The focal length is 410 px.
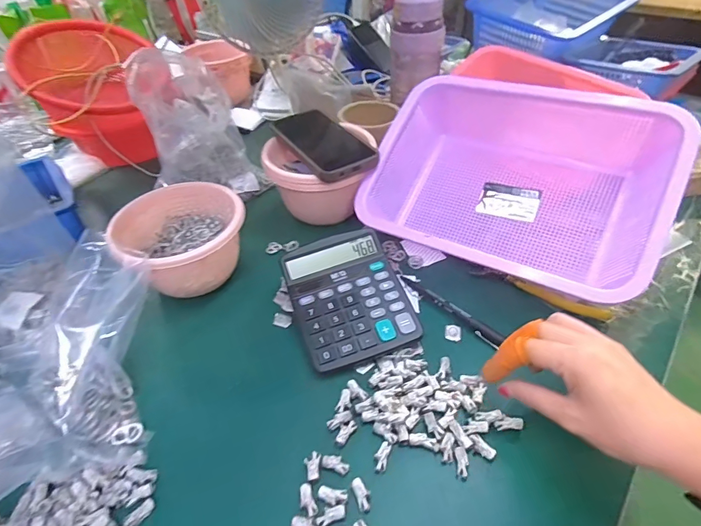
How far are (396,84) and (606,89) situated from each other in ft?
0.959

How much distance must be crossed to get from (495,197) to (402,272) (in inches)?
6.08

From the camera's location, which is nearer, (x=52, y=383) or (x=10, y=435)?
(x=10, y=435)

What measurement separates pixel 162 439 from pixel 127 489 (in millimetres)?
44

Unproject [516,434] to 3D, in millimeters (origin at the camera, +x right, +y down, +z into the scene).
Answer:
(140, 145, 352)

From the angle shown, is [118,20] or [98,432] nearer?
[98,432]

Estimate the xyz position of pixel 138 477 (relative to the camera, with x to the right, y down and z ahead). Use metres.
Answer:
(-0.175, 0.177, 0.329)

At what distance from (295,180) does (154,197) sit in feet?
0.574

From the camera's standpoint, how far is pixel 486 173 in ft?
1.866

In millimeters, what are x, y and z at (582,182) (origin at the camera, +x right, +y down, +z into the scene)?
(287, -100, 519)

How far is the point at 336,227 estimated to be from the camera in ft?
1.912

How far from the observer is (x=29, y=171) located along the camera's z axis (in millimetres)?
585

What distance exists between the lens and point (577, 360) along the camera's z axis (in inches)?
11.00

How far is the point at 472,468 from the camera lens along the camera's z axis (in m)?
0.337

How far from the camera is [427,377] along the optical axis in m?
0.389

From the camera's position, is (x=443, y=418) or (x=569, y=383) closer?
(x=569, y=383)

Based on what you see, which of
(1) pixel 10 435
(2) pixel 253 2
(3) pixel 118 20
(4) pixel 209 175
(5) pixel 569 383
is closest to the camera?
(5) pixel 569 383

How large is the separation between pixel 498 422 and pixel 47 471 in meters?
0.381

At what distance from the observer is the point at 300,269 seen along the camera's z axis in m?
0.459

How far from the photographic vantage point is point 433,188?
1.872ft

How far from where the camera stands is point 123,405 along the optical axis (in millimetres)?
374

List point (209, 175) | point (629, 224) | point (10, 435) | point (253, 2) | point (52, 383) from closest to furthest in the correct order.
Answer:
point (10, 435), point (52, 383), point (629, 224), point (209, 175), point (253, 2)
